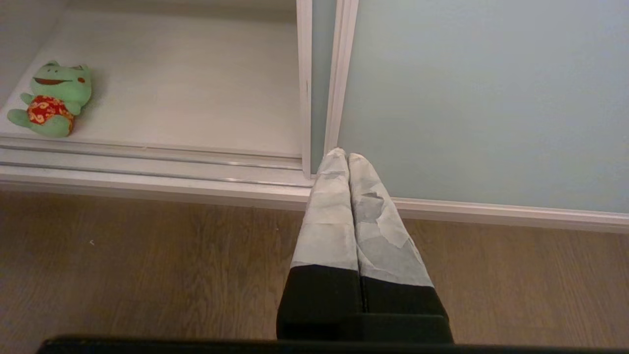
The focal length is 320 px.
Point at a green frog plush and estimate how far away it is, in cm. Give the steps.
Position in the image: (60, 82)
Opposite edges: (34, 131), (69, 67)
Size in pixels = √((69 − 34)² + (131 − 67)²) = 73 px
Actual size ≈ 16.5 cm
Depth = focal length × actual size / size in pixels = 320 × 16.5 / 73 = 72.3 cm
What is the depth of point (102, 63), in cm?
82.1
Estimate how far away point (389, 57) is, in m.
0.354
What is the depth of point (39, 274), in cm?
67.7
